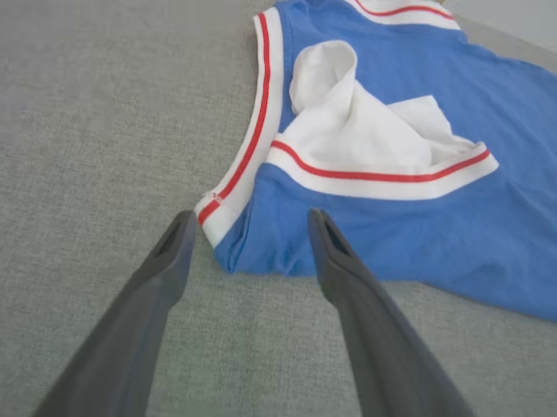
Compute the depth of the collar at 259,115 in camera coordinates. Round it.
Answer: 18 centimetres
what is distance of pixel 523,193 to the camera
Round it.
Answer: 20 centimetres
Is pixel 427,205 farther from the camera than pixel 210,241, or is it the other way around?
Answer: pixel 427,205
Which is the closer of the two, pixel 520,297 or pixel 10,120?
Answer: pixel 10,120
Camera-to-pixel 165,183 range? Round it.
Answer: 15 centimetres
Check: pixel 397,176 nearer than 40 centimetres to camera?
Answer: yes
Quick check: how far is pixel 10,120 from the collar at 259,115? Round it.
Answer: 15 centimetres
